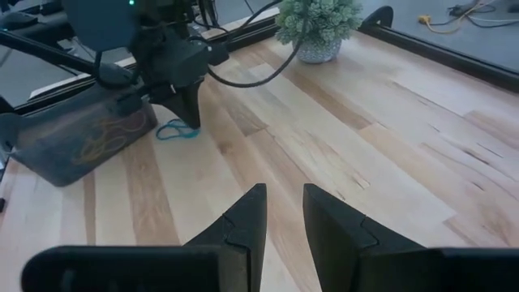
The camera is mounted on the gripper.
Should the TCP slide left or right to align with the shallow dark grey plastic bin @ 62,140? Going by the photo, left.
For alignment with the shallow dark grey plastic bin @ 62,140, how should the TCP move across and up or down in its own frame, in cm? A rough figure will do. It's 27 cm to the left and 6 cm down in the gripper's frame.
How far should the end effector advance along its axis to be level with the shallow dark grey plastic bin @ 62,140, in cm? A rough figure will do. That'd be 23 cm.
